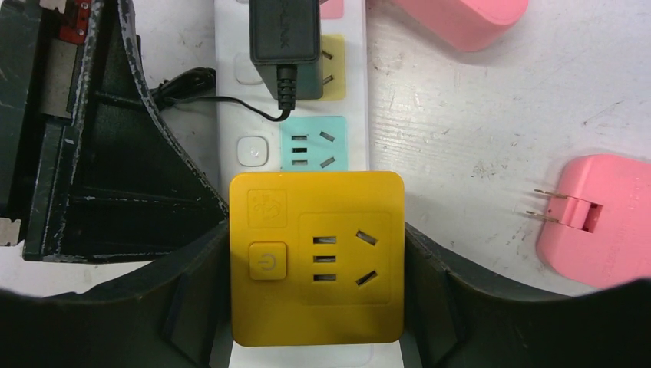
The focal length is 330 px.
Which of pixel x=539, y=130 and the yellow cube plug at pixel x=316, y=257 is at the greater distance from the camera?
Pixel x=539, y=130.
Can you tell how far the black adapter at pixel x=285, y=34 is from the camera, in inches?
Roughly 4.8 inches.
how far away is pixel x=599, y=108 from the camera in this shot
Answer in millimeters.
Roughly 174 millimeters.
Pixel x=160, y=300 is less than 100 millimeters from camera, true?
Yep.
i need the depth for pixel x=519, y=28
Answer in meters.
Roughly 0.182 meters.
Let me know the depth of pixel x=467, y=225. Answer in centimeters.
Roughly 18.9 centimeters.
